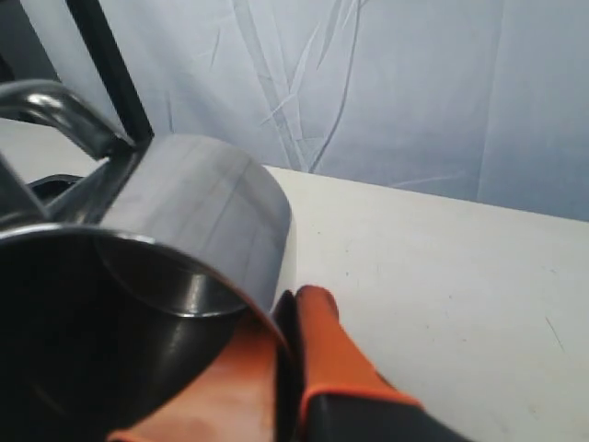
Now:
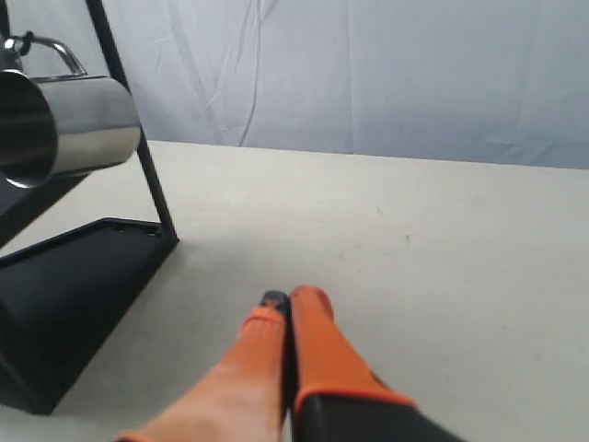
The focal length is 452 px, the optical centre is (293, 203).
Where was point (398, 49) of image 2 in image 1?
[584, 55]
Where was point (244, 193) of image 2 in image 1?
[333, 265]
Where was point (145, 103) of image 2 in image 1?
[198, 98]
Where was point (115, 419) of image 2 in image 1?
out of view
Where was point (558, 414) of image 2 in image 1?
out of view
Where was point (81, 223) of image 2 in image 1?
hidden
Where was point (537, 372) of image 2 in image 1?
out of view
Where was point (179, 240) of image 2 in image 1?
hidden
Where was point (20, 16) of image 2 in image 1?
out of view
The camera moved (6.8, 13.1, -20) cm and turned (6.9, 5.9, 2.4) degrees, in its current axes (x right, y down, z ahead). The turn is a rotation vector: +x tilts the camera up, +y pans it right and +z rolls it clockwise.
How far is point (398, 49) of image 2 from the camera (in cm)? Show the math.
Match in image 1: (584, 55)
Lens distortion: small
With the camera's turn undone = (584, 55) rotated by (-6.9, -5.9, -2.4) degrees = (510, 110)
Shift in x = 510 - 398 = 112 px
Pixels from centre = 510 - 293 = 217 px
Depth = (focal length * move right - pixels from centre * move ahead) / shift = (452 * 6.8 - 217 * (-20)) / 112 = (3073.6 - (-4340)) / 112 = 7413.6 / 112 = 66.2 cm
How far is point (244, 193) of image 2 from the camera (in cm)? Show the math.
Match in image 1: (333, 265)
Lens distortion: small
With the camera's turn undone = (333, 265) rotated by (-6.9, -5.9, -2.4) degrees = (290, 321)
Shift in y = 321 - 193 = 128 px
Pixels from centre = 321 - 203 = 118 px
Depth = (focal length * move down - pixels from centre * move ahead) / shift = (452 * 13.1 - 118 * (-20)) / 128 = (5921.2 - (-2360)) / 128 = 8281.2 / 128 = 64.7 cm
